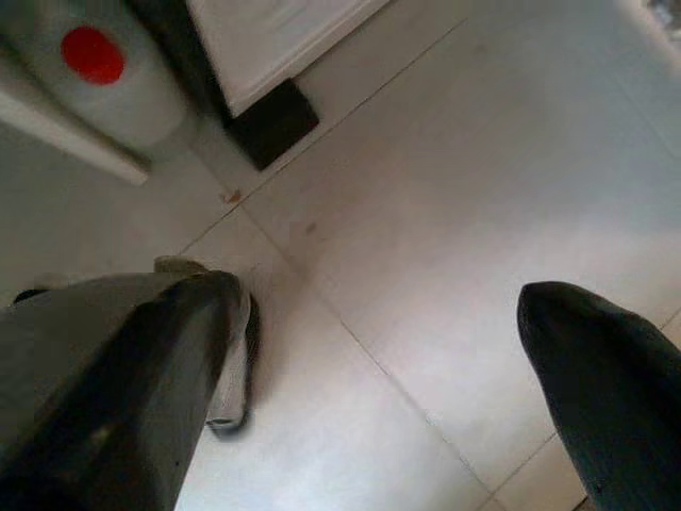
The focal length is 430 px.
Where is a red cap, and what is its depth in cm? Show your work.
Position in the image: (97, 65)
Edges: (69, 32), (117, 80)
Apparent span = sqrt((117 - 69)^2 + (80 - 32)^2) = 68 px
Physical span ≈ 5.4 cm
Depth = focal length * physical span / apparent span = 430 * 5.4 / 68 = 34.1 cm
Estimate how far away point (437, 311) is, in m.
0.642
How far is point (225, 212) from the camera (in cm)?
59.5
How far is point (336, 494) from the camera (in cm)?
62.3
